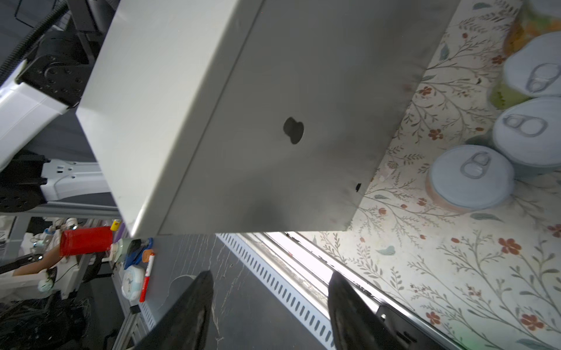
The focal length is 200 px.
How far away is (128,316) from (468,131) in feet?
3.347

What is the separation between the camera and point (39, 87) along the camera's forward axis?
0.257 metres

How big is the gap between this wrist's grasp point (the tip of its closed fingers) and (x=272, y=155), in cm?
6.6

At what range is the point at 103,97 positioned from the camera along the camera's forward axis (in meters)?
0.150

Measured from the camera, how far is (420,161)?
1.047 ft

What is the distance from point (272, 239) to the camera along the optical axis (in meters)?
0.443

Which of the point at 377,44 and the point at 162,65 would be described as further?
the point at 377,44

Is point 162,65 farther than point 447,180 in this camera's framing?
No

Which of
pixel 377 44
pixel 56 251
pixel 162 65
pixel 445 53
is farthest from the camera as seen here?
pixel 56 251

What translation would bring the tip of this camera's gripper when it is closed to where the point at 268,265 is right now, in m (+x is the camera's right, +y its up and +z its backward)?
(-0.004, -0.146, -0.338)

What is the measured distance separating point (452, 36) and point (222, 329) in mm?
714

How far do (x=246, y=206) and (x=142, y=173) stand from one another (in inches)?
2.30

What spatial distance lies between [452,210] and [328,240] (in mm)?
189

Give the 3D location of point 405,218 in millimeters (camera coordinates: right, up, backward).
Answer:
(217, -71, -314)

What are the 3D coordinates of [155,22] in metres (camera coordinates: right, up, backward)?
(-0.070, 0.085, -0.121)

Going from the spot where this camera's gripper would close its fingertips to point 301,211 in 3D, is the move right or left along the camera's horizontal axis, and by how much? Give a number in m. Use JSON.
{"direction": "right", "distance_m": 0.030}

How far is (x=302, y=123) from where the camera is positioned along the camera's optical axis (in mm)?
133

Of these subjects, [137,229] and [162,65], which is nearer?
[137,229]

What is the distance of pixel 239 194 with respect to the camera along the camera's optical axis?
0.115 meters

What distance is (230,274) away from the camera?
485 mm

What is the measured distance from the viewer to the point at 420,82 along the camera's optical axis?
344 mm

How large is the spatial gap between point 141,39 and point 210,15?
7.7 centimetres

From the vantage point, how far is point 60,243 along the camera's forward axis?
790 mm

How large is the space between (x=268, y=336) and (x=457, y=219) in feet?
1.273

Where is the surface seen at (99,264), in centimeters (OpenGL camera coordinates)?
(-91.5, -47.6, -105.4)

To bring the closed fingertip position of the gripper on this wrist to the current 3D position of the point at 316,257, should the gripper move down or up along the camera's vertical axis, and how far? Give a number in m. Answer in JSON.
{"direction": "down", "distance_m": 0.108}

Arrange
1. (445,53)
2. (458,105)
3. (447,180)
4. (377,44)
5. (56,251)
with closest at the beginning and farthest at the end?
(377,44), (447,180), (458,105), (445,53), (56,251)
